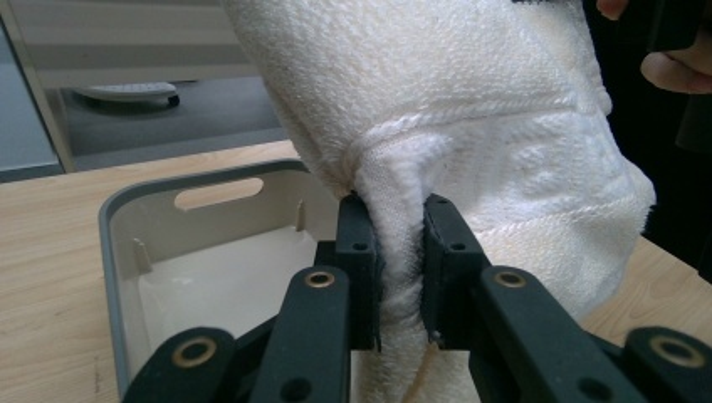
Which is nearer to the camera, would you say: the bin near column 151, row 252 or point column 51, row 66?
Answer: the bin near column 151, row 252
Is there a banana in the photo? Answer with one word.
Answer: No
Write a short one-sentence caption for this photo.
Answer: A black gripper pinches a piece of white fabric above a light wooden surface.
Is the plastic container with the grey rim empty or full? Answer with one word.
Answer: Empty
